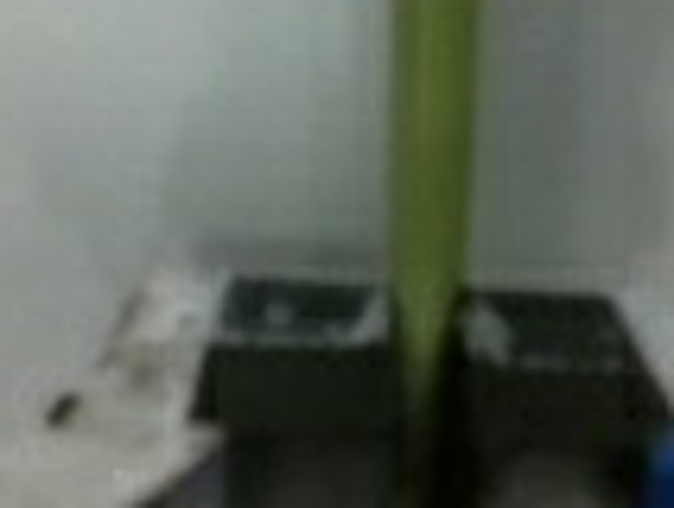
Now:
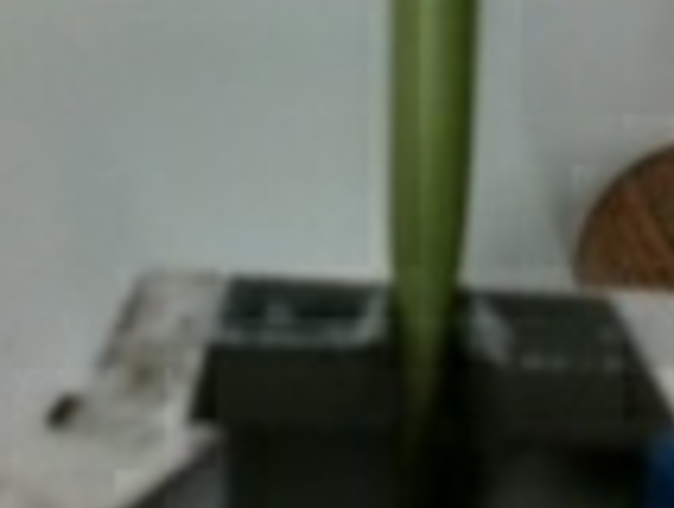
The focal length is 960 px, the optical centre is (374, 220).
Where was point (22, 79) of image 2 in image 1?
out of view
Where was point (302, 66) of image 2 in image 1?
out of view
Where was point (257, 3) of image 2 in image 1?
out of view
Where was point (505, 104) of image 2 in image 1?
out of view
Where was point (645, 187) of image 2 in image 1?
out of view
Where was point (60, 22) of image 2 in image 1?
out of view
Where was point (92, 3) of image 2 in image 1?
out of view
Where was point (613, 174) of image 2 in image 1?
out of view
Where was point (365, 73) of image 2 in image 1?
out of view
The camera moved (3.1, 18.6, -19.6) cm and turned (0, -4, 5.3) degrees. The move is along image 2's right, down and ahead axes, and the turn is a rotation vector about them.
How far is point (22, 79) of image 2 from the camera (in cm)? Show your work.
In image 1: out of view, so can't triangulate
Depth ≈ 32.0 cm
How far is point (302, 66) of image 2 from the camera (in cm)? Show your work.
In image 1: out of view, so can't triangulate
Depth ≈ 31.6 cm
